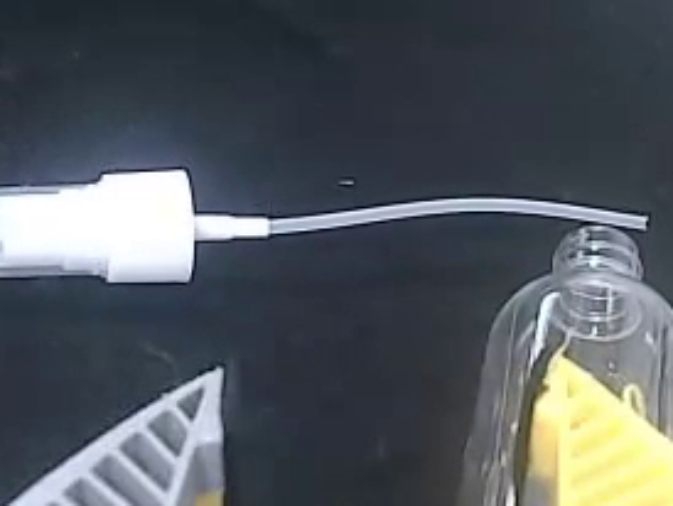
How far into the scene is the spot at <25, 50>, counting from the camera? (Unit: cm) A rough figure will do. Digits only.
27

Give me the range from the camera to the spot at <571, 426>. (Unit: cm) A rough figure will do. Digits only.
13

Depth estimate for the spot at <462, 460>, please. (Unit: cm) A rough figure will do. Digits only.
23

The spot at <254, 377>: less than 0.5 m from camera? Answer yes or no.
Yes.

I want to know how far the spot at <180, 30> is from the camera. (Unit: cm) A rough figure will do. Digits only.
29

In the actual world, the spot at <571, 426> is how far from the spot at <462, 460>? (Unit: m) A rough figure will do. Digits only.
0.10

